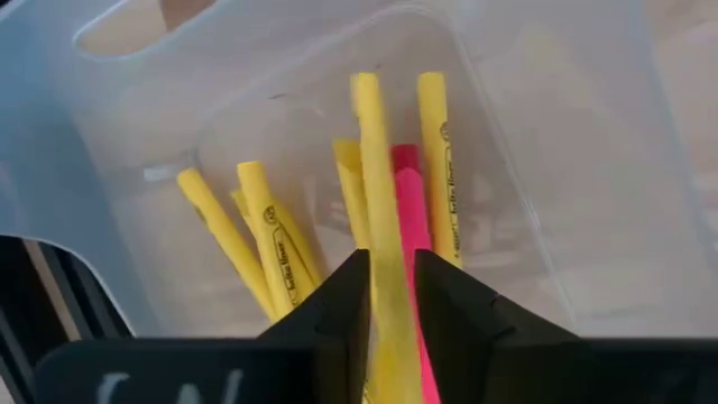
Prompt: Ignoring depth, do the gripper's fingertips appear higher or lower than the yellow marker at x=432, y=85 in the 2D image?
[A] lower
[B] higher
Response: [A] lower

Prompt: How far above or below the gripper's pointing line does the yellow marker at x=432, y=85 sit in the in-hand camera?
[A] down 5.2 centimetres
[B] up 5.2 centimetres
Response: [B] up 5.2 centimetres

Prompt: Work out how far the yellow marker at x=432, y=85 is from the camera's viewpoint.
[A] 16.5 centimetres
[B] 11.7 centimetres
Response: [B] 11.7 centimetres

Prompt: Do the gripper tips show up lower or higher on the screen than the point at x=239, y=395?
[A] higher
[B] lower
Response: [A] higher

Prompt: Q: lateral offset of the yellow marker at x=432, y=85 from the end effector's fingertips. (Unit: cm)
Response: Right 1.2 centimetres

